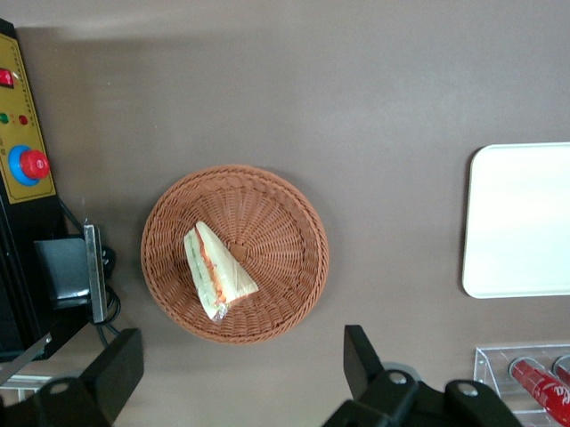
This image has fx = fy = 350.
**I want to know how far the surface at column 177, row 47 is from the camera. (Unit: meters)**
0.53 metres

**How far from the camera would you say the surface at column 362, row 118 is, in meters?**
0.55 metres

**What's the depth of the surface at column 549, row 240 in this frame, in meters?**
0.59 metres

